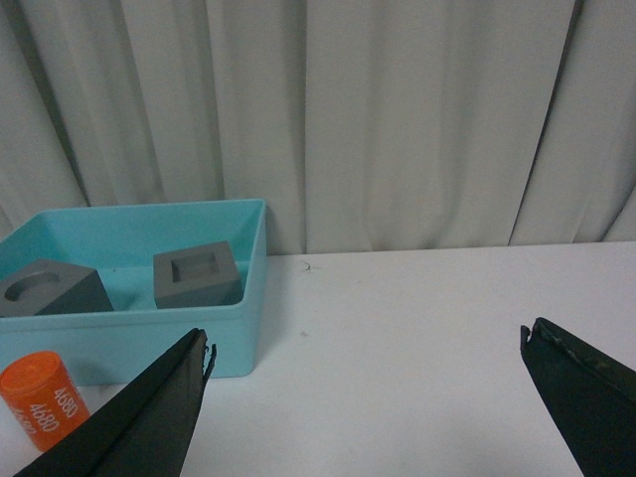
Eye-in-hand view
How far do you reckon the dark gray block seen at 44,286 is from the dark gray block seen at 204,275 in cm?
18.2 centimeters
